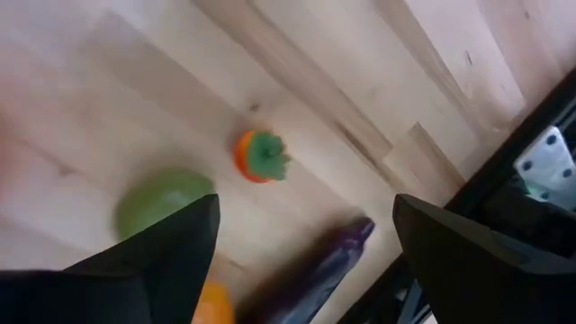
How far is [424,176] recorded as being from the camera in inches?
10.26

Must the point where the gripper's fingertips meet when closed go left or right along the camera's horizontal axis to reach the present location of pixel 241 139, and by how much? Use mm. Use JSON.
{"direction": "left", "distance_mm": 41}

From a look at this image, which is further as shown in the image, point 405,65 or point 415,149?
point 415,149

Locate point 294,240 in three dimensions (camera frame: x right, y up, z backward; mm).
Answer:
(7, -67, -242)

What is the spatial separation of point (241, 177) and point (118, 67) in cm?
10.1

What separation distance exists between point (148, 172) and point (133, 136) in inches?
0.98

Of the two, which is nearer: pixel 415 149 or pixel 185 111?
pixel 185 111

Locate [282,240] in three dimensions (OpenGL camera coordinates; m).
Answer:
(-0.003, -0.066, -0.238)

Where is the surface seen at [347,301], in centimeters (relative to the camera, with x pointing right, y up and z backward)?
(6.1, -13.9, -28.6)

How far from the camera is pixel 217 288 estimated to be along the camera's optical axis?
0.656 feet

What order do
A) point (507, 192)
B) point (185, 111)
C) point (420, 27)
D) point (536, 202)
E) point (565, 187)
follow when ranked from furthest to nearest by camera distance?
point (565, 187)
point (507, 192)
point (536, 202)
point (420, 27)
point (185, 111)

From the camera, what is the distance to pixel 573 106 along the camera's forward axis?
0.261 metres

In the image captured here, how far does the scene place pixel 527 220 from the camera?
231 mm

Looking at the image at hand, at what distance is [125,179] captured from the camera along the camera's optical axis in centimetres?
18.4

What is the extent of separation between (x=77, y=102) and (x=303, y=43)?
13.7 cm

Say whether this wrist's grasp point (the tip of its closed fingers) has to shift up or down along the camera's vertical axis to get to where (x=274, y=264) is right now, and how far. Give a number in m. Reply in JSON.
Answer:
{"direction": "down", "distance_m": 0.068}

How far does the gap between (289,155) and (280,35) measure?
8.1 centimetres

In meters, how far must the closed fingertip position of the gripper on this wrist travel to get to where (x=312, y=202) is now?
0.126

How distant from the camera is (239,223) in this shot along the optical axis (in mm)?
220

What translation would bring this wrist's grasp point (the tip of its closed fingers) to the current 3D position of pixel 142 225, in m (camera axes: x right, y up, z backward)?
(-0.090, -0.018, -0.051)

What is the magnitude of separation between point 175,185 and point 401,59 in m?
0.178

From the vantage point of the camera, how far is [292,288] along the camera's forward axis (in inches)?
9.20

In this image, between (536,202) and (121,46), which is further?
(536,202)

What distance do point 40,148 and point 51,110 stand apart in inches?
0.95

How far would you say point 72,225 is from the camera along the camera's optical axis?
184mm

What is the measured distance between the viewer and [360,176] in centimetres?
23.9

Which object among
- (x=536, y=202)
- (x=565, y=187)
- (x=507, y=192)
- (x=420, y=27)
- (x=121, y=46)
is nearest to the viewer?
(x=121, y=46)
